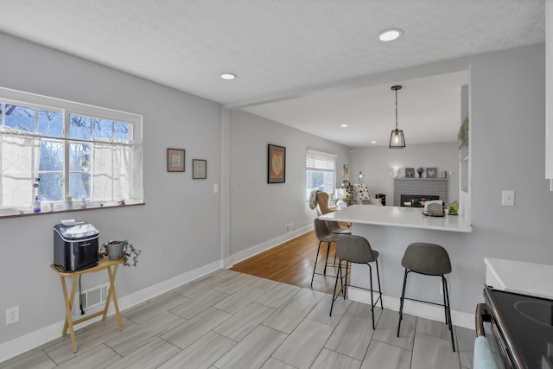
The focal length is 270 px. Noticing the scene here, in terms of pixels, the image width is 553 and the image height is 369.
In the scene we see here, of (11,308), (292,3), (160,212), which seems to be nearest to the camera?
(292,3)

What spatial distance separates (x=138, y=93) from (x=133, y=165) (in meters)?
0.77

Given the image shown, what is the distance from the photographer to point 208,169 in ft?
12.3

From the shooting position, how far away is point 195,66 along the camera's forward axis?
102 inches

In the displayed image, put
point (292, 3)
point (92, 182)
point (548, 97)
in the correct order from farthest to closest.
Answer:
1. point (92, 182)
2. point (292, 3)
3. point (548, 97)

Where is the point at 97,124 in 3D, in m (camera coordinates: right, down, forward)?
(-1.73, -0.58, 2.58)

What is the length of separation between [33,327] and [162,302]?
3.46 ft

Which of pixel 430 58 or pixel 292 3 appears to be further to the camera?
pixel 430 58

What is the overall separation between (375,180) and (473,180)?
7149 millimetres

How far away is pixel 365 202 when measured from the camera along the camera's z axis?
27.7 ft

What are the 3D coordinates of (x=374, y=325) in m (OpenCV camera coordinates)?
(0.89, 1.28, 2.43)

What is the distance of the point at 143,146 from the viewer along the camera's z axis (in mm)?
2912

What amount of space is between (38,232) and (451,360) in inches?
132

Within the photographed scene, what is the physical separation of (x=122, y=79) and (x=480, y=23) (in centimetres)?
309

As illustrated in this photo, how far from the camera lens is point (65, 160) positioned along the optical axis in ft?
7.72

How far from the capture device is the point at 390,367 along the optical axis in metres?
1.91

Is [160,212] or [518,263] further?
[160,212]

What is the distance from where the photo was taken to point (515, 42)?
208cm

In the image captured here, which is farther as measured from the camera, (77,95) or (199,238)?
(199,238)

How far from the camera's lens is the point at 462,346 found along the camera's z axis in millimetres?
2127

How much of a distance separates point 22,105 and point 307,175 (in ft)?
17.0

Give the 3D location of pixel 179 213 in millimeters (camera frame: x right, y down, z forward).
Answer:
(-1211, 355, 3330)

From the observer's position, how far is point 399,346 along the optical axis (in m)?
2.15
